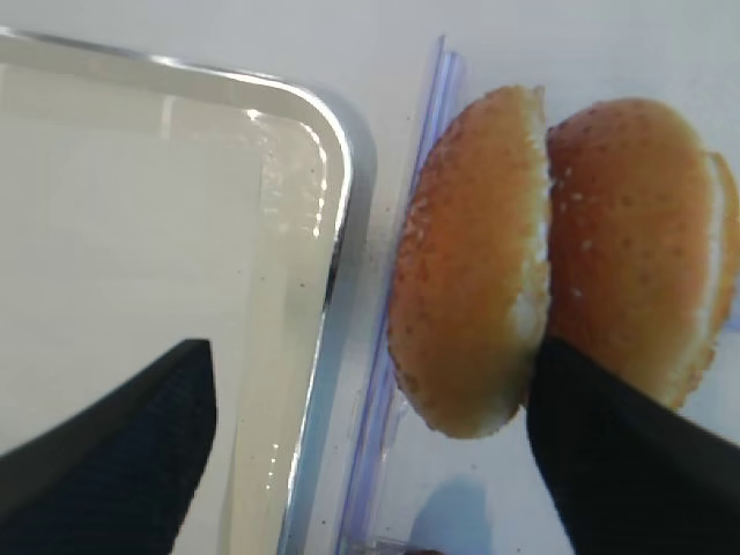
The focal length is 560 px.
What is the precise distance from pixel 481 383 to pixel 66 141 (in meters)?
0.18

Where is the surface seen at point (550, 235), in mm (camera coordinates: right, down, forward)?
(43, -6, 136)

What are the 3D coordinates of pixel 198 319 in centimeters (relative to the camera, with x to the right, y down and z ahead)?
(-6.8, 2.3, 21.9)

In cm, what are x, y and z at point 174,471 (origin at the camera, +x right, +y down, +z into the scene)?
(-3.5, 3.7, 10.1)

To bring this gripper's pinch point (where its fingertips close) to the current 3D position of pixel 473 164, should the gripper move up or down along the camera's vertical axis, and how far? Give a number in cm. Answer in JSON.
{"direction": "up", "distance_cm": 4.6}

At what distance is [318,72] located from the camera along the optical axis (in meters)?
0.20

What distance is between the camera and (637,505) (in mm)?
78

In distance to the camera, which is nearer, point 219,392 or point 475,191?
point 475,191

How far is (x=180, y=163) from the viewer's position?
8.26 inches

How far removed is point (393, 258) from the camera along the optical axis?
8.45 inches

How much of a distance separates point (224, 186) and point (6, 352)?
109mm

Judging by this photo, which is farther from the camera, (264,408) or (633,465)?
(264,408)

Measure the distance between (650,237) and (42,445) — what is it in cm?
11.6

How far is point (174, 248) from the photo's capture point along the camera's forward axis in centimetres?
21.5

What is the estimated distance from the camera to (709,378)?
0.22 m

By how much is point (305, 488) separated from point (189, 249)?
10.7cm

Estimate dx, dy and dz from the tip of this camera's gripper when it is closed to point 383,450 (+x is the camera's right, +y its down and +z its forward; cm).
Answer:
(0.4, 5.2, 10.5)

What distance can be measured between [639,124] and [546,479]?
8.2 cm

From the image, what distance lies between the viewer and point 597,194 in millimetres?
129

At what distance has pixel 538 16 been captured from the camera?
0.656ft

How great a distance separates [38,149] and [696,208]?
214mm

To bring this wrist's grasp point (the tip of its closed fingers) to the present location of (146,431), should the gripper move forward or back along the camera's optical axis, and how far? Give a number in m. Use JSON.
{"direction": "back", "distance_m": 0.033}

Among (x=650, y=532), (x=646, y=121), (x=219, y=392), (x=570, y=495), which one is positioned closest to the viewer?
(x=650, y=532)

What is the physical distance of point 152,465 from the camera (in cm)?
9.2

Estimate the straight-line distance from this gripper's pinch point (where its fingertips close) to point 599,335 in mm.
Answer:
51

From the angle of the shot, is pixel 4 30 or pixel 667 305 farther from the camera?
pixel 4 30

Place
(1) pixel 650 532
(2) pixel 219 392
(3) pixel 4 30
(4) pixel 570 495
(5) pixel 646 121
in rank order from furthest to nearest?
1. (2) pixel 219 392
2. (3) pixel 4 30
3. (5) pixel 646 121
4. (4) pixel 570 495
5. (1) pixel 650 532
